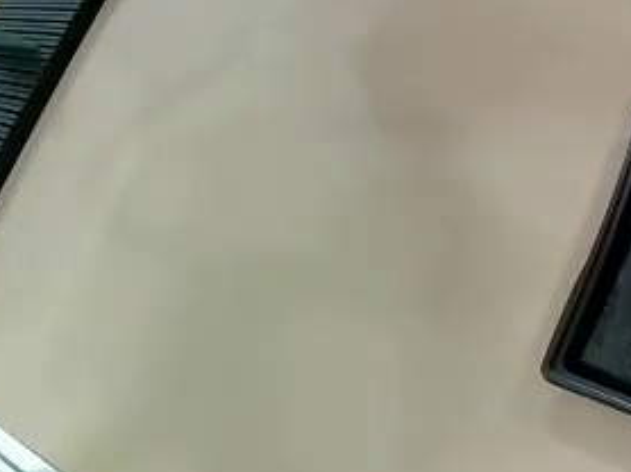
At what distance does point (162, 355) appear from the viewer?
0.602 meters

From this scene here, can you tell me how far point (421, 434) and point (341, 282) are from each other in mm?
123

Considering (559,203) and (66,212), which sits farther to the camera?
(66,212)

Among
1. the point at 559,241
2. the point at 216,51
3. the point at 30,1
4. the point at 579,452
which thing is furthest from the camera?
the point at 30,1

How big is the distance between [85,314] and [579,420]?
407mm

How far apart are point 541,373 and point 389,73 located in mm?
272

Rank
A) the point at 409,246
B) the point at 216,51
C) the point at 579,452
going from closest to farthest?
the point at 579,452 → the point at 409,246 → the point at 216,51

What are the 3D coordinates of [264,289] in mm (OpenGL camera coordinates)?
(-36, -38, -585)

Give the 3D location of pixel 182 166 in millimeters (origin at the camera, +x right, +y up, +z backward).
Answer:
(-109, 59, -673)

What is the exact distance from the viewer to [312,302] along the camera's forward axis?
22.10 inches

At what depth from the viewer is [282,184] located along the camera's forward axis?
0.616m

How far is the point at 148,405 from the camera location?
58.9 cm

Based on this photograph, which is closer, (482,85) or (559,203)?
(559,203)

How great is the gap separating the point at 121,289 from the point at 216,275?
93 millimetres

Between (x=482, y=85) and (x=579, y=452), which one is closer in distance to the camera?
(x=579, y=452)

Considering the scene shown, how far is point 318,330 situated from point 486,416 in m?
0.134

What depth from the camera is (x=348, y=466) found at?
0.498m

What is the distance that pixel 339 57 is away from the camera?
0.643 metres

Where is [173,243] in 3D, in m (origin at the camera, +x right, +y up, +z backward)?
(-0.112, -0.006, -0.643)

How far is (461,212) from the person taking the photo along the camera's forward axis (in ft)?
1.761

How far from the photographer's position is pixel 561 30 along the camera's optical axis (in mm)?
558

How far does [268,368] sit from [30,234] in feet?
1.014

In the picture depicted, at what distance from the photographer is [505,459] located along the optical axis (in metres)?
0.455
